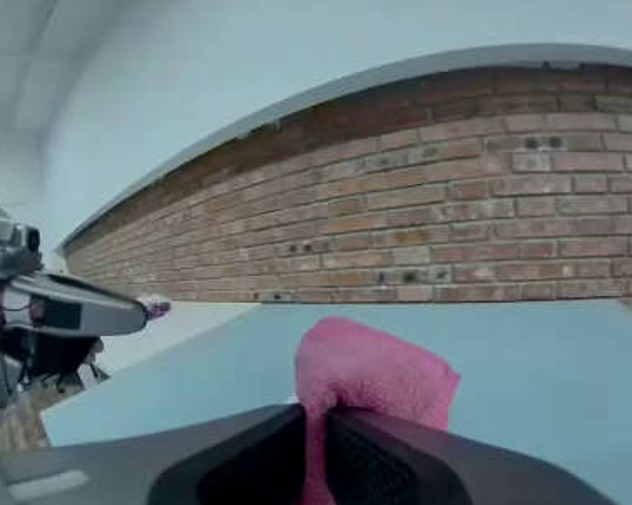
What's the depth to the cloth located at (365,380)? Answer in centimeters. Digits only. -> 9.5
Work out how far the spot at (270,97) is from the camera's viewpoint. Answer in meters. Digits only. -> 0.713
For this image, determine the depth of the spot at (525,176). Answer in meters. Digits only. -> 0.546
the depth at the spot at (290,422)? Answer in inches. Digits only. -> 3.2
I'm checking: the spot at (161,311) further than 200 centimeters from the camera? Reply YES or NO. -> NO
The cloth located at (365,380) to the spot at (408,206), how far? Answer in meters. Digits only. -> 0.681
